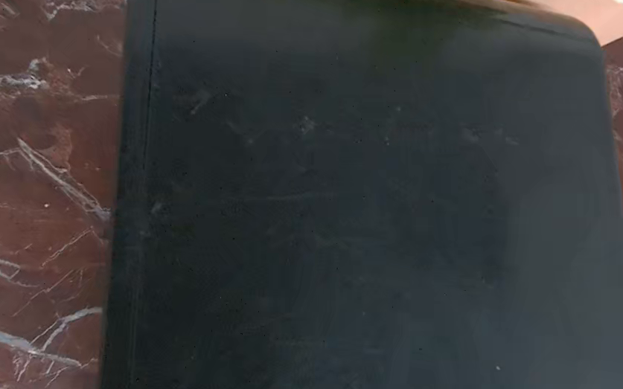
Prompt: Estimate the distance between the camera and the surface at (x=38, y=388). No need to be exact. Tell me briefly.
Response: 269 mm, roughly.

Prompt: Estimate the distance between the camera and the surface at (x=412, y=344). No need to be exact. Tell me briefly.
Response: 160 mm, roughly.

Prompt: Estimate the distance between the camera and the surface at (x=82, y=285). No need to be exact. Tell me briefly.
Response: 287 mm, roughly.

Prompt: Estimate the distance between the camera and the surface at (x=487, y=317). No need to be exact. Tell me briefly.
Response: 174 mm, roughly.

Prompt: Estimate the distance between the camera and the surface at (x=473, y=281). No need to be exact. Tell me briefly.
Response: 174 mm, roughly.

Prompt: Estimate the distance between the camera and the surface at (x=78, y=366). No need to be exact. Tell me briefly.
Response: 280 mm, roughly.

